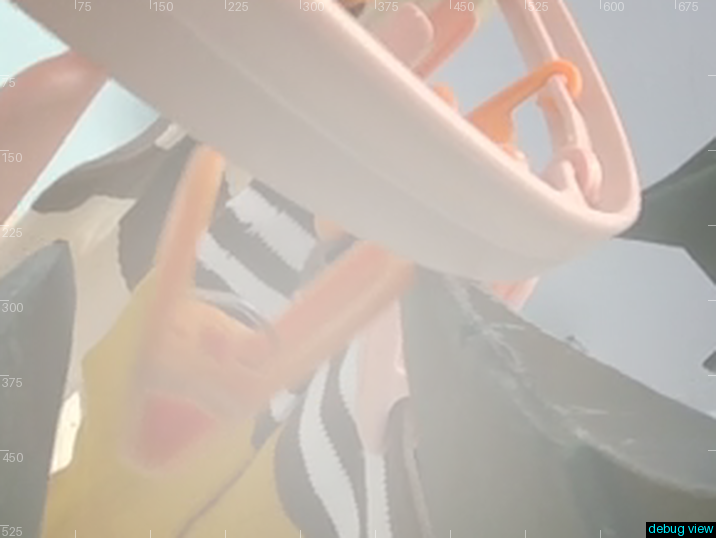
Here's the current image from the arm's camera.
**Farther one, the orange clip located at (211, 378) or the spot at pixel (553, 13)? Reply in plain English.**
Of the orange clip located at (211, 378) and the spot at pixel (553, 13), the one with the larger depth is the spot at pixel (553, 13).

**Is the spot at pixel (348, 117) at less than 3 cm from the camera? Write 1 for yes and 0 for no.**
0

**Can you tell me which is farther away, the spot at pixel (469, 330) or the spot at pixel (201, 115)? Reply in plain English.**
Between the spot at pixel (469, 330) and the spot at pixel (201, 115), the one lying at greater depth is the spot at pixel (469, 330).

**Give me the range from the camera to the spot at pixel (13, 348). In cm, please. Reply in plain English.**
The depth of the spot at pixel (13, 348) is 11.1 cm.

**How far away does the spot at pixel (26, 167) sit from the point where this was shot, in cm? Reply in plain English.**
The camera sees the spot at pixel (26, 167) at a depth of 9.5 cm.

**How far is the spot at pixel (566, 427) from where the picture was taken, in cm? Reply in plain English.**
The spot at pixel (566, 427) has a depth from the camera of 8.4 cm.

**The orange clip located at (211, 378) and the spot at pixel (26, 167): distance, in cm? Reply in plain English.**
The distance from the orange clip located at (211, 378) to the spot at pixel (26, 167) is 6.9 cm.

